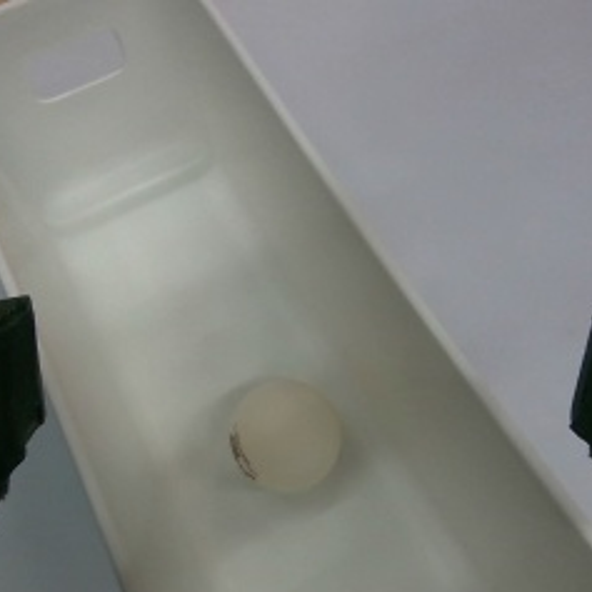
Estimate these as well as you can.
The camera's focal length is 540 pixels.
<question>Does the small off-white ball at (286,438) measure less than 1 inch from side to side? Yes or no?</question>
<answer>No.</answer>
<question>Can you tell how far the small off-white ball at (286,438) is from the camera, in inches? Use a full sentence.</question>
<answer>The camera is separated from the small off-white ball at (286,438) by 8.4 inches.</answer>
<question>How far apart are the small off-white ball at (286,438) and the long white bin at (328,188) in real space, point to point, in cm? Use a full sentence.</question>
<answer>The Euclidean distance from the small off-white ball at (286,438) to the long white bin at (328,188) measures 10.4 centimetres.</answer>
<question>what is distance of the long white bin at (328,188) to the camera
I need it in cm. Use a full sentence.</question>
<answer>In this image, the depth of the long white bin at (328,188) is roughly 15.6 centimetres.</answer>
